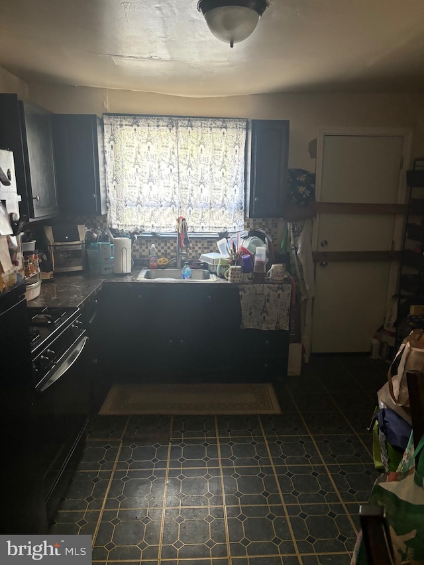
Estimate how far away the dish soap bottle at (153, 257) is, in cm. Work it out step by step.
Endpoints: (153, 243), (152, 268)
Real size ≈ 22.2 cm
Size in pixels = sqrt((153 - 152)^2 + (268 - 243)^2) = 25 px
Focal length ≈ 390 px
Depth = focal length * real size / size in pixels = 390 * 22.2 / 25 = 346.3 cm
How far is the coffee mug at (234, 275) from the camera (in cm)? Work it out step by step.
Endpoints: (234, 265), (234, 283)
Real size ≈ 14.0 cm
Size in pixels = 283 - 265 = 18 px
Depth = focal length * real size / size in pixels = 390 * 14.0 / 18 = 303.3 cm
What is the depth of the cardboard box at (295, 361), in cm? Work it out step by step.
Endpoints: (296, 343), (294, 376)
Real size ≈ 29.0 cm
Size in pixels = sqrt((296 - 294)^2 + (376 - 343)^2) = 33 px
Depth = focal length * real size / size in pixels = 390 * 29.0 / 33 = 342.7 cm
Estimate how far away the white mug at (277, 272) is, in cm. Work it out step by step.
Endpoints: (267, 273), (285, 273)
Real size ≈ 14.2 cm
Size in pixels = 285 - 267 = 18 px
Depth = focal length * real size / size in pixels = 390 * 14.2 / 18 = 307.7 cm
